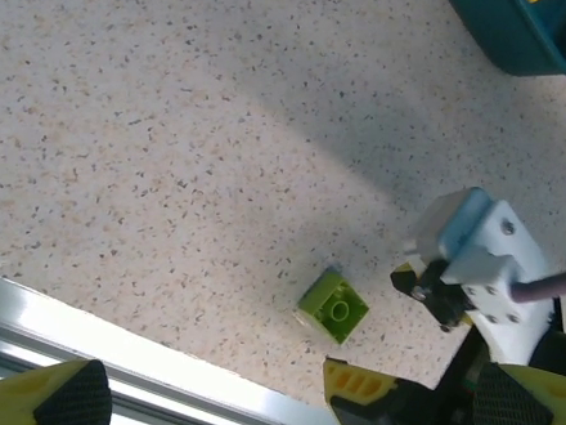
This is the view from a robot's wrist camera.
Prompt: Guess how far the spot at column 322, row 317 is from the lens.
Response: approximately 0.322 m

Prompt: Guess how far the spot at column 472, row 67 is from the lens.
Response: approximately 0.381 m

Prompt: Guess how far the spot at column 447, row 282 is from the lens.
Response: approximately 0.196 m

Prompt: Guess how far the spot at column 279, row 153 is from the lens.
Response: approximately 0.314 m

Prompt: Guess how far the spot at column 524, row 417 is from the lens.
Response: approximately 0.075 m

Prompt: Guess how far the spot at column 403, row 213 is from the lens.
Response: approximately 0.364 m

